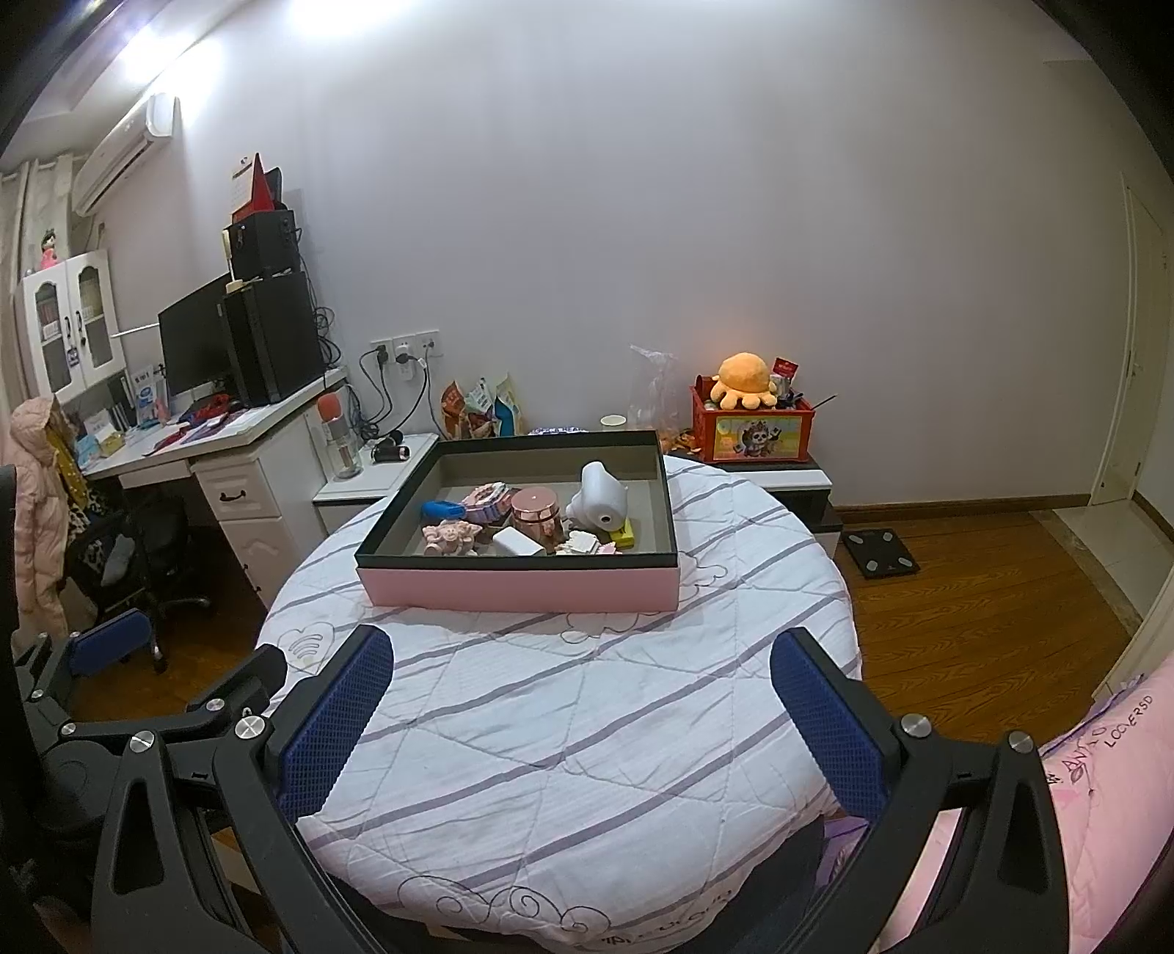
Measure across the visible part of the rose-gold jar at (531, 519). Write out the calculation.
Real size ≈ 4.4 cm
Opposite edges: (513, 523), (559, 514)
Size in the image = √((559 - 513)² + (523 - 514)²) = 47 px
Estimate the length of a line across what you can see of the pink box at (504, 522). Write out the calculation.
Real size ≈ 29.9 cm
Opposite edges: (376, 524), (672, 521)
Size in the image = √((672 - 376)² + (524 - 521)²) = 296 px
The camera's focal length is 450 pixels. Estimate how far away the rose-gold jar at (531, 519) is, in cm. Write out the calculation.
Depth = focal length × real size / size in the image = 450 × 4.4 / 47 = 42.1 cm
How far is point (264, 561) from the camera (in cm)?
113.3
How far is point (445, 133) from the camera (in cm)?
96.6
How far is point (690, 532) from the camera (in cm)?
45.1
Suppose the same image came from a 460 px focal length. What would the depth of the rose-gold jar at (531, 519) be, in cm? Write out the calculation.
Depth = focal length × real size / size in the image = 460 × 4.4 / 47 = 43.1 cm
